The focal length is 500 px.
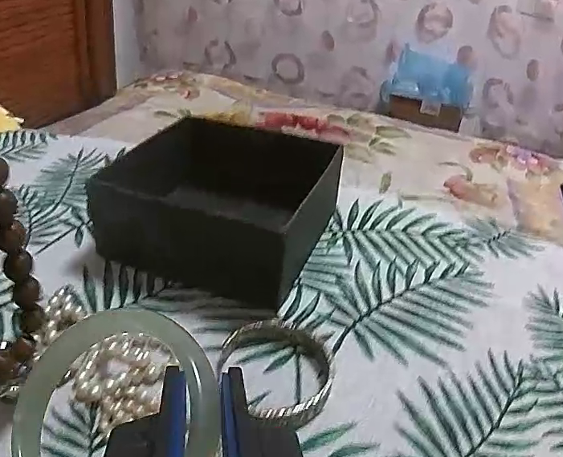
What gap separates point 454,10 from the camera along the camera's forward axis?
1.847 m

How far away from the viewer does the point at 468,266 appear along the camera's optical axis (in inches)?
13.00

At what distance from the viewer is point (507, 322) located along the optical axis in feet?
0.930

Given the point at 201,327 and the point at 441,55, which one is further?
the point at 441,55

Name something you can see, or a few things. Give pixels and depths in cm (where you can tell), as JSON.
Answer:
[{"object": "palm-leaf cloth", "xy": [487, 363], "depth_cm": 25.4}, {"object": "silver bangle", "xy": [287, 363]}, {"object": "open black box", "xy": [218, 207]}, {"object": "pale green jade bangle", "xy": [39, 400]}]

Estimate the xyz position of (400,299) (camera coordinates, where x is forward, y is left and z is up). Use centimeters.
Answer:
(29.6, -7.4, -4.2)

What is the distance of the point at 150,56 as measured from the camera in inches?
90.36

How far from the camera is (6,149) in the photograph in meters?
0.448

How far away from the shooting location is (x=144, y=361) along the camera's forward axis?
0.233 metres

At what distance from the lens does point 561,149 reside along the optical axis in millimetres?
1907

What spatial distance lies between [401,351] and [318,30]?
6.596 ft

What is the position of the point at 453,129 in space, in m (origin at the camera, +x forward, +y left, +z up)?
(1.857, -0.687, 0.393)

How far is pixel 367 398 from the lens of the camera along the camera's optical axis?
0.756ft

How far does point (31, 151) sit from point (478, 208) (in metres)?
0.906

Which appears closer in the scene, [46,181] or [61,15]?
[46,181]

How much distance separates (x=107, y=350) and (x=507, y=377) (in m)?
0.217

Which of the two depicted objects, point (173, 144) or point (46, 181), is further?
point (46, 181)

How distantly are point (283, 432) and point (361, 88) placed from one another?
2.163 meters
